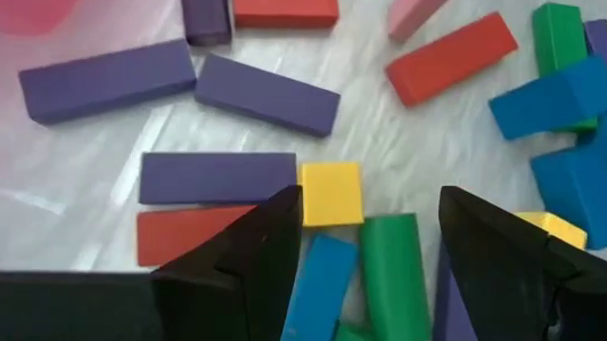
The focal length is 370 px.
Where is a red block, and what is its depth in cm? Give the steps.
Position in the image: (474, 47)
Edges: (440, 38), (463, 80)
Size in the image = sqrt((463 - 440)**2 + (80 - 38)**2) = 48 px
True size ~ 3.0 cm
Depth = focal length * true size / size in the image = 370 * 3.0 / 48 = 23.1 cm
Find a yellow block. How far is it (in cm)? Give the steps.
Position in the image: (329, 180)
Edges: (329, 163), (333, 225)
Size in the image = sqrt((333 - 329)**2 + (225 - 163)**2) = 62 px
True size ~ 3.0 cm
Depth = focal length * true size / size in the image = 370 * 3.0 / 62 = 17.9 cm
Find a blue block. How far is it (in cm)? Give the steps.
Position in the image: (569, 96)
Edges: (544, 77), (565, 127)
Size in the image = sqrt((565 - 544)**2 + (127 - 77)**2) = 54 px
True size ~ 3.0 cm
Depth = focal length * true size / size in the image = 370 * 3.0 / 54 = 20.6 cm
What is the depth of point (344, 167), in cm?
18.3
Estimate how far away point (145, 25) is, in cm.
20.2
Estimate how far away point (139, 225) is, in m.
0.170
